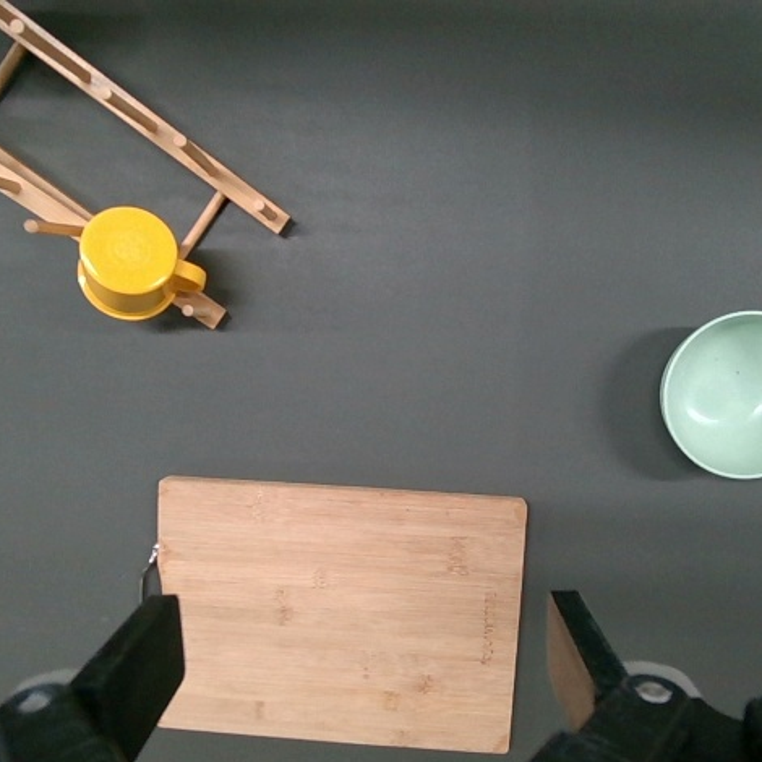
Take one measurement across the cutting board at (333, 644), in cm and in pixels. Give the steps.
Physical span ≈ 23.8 cm
Opposite edges: (327, 740), (344, 488)
Apparent span = √((344 - 327)² + (740 - 488)²) = 253 px
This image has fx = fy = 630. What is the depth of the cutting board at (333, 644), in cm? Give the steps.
Depth = focal length · physical span / apparent span = 630 · 23.8 / 253 = 59.3 cm
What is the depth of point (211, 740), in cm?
59.3
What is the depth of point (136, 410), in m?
0.571
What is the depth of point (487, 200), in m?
0.545
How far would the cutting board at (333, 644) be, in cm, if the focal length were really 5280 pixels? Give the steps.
Depth = focal length · physical span / apparent span = 5280 · 23.8 / 253 = 496.7 cm
